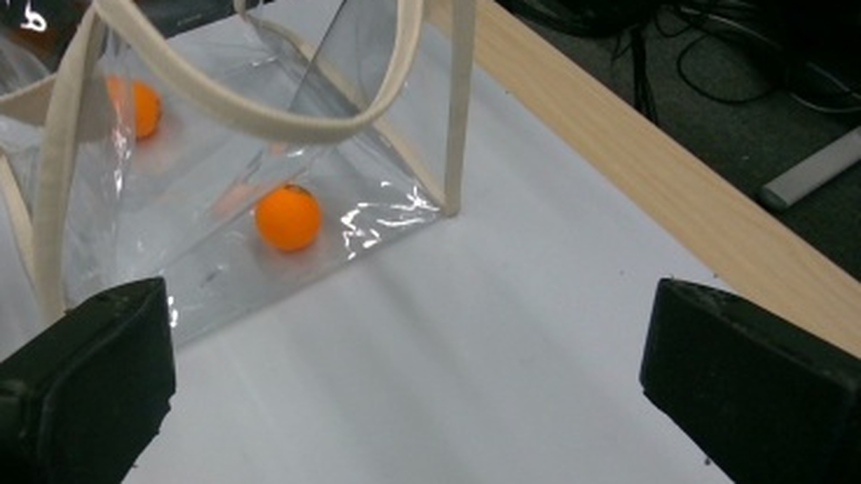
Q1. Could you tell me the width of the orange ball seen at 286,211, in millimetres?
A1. That'd be about 39 millimetres.

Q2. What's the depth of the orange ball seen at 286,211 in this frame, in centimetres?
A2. About 30.1 centimetres.

